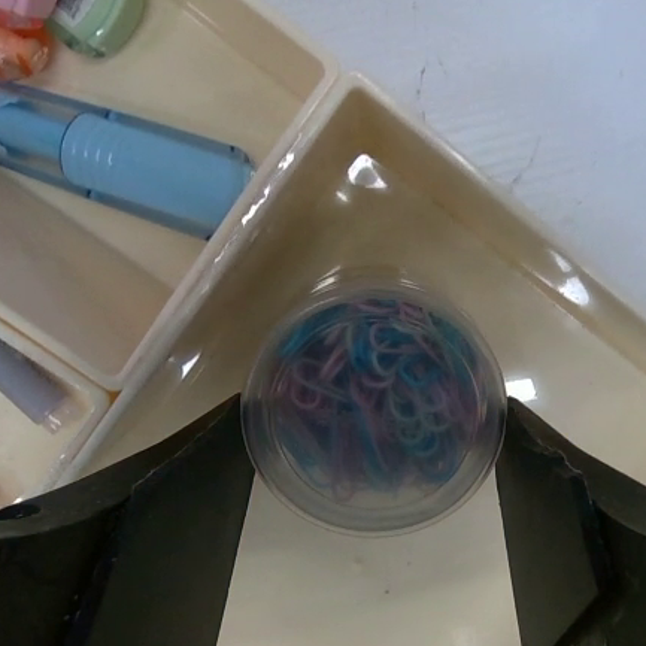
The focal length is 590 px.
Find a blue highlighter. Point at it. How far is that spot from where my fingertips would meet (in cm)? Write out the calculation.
Where the fingertips would meet: pixel (377, 411), depth ≈ 14.9 cm
Blue highlighter: pixel (90, 145), depth ≈ 15.3 cm
Ahead = object depth − fingertip depth = 15.3 − 14.9 = 0.4 cm
Right of the fingertips ≈ -7.6 cm
Down from the fingertips ≈ -7.0 cm
Straight-line distance = √(ahead² + right² + down²) = √(0.4² + (-7.6)² + (-7.0)²) = 10.3 cm
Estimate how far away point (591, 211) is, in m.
0.18
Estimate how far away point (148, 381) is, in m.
0.11
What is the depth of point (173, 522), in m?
0.09
